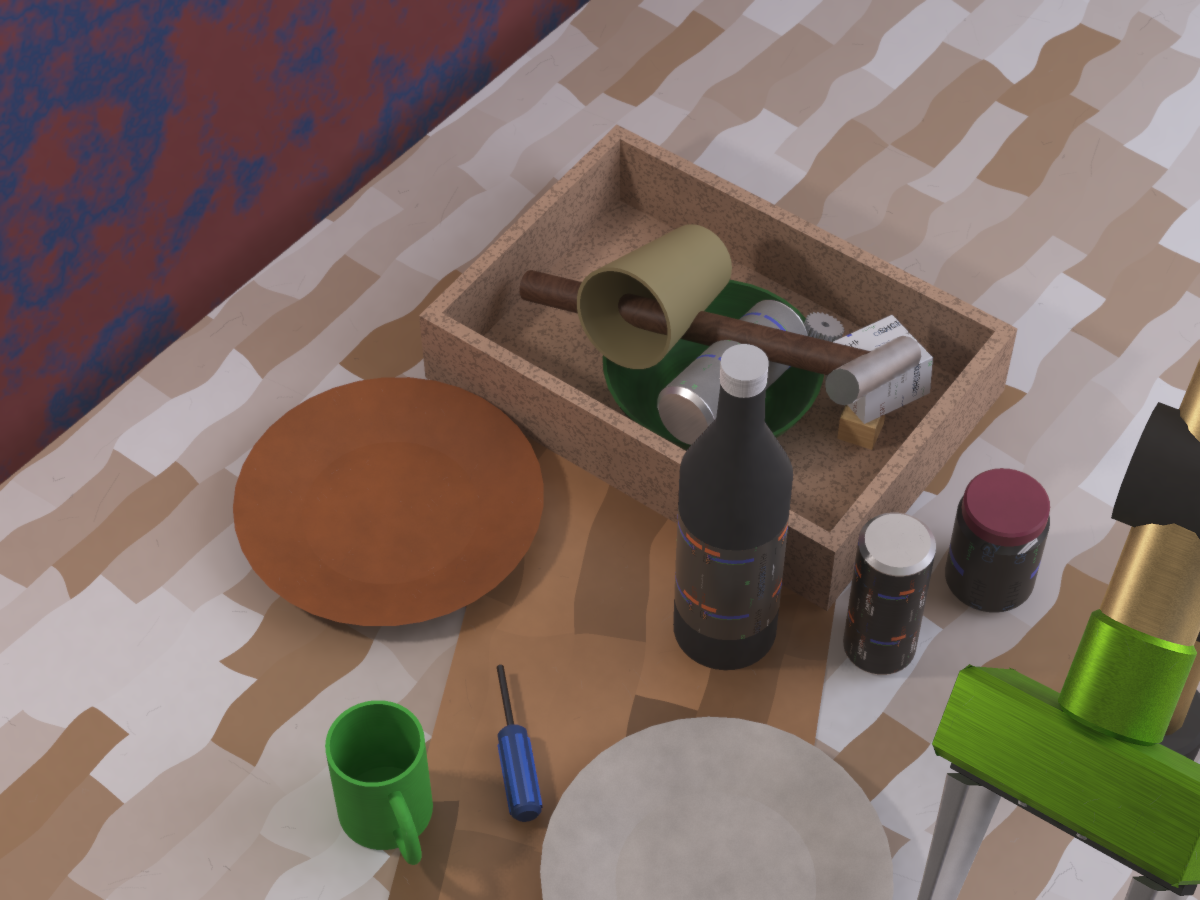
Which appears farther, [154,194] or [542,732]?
[154,194]

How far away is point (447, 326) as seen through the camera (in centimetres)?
173.8

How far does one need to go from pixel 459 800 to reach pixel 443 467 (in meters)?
0.29

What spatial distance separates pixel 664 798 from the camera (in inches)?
61.63

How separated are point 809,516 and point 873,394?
4.10 inches

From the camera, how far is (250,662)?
5.386 feet

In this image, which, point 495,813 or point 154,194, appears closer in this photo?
point 495,813

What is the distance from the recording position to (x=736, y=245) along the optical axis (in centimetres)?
186.2

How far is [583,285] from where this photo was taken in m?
1.71

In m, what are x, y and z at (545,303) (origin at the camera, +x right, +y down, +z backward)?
(-0.043, -0.116, -1.786)

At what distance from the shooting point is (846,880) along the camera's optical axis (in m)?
1.52

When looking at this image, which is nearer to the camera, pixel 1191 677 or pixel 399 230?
pixel 1191 677

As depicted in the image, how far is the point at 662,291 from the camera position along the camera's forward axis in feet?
5.49

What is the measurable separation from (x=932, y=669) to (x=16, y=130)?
2.532 feet

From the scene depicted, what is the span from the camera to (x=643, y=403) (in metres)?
1.77

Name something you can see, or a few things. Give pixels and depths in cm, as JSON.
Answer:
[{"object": "mug", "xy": [375, 757], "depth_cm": 157.1}, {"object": "cup", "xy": [676, 284], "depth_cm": 169.0}]

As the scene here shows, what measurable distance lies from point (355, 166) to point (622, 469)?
477 mm

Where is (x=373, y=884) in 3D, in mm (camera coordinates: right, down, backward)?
(-154, 295, -1533)
